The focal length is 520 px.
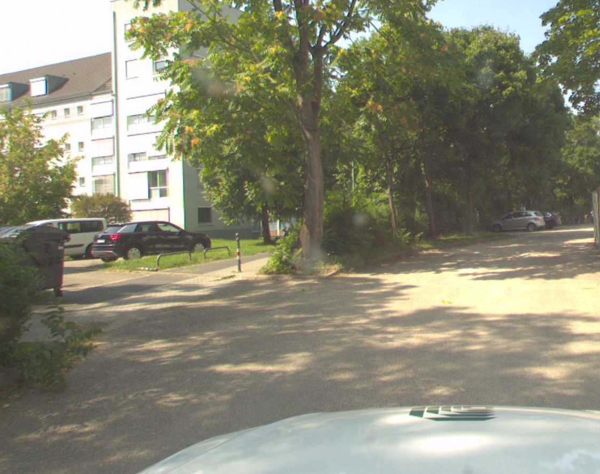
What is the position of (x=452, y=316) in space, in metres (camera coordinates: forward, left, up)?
(7.24, -2.21, -1.16)

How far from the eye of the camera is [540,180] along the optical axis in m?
39.9

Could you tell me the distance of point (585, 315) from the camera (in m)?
6.61

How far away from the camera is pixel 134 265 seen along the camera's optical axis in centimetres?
1737

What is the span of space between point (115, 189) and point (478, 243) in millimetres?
34983

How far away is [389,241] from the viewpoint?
1850 centimetres

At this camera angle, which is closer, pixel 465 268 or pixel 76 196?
pixel 465 268

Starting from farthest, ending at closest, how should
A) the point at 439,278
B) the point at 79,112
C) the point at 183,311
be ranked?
the point at 79,112, the point at 439,278, the point at 183,311

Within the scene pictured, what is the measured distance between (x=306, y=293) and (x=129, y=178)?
3983cm

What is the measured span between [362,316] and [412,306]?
3.41ft

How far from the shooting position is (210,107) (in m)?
13.9

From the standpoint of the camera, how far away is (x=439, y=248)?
19860mm

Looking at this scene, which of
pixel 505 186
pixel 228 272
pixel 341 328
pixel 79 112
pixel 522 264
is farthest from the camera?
pixel 79 112

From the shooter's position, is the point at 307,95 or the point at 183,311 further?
the point at 307,95

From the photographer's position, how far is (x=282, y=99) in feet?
43.6

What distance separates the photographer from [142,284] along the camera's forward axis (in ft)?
44.9

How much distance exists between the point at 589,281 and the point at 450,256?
268 inches

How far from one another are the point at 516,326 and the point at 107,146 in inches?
1857

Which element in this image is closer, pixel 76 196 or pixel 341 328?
pixel 341 328

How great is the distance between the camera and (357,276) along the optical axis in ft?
41.4

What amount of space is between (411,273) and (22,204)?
92.2 ft

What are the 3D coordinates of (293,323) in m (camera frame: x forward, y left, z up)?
(7.76, 0.02, -1.21)

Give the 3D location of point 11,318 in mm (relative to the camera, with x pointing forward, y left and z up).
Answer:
(5806, 2541, -725)
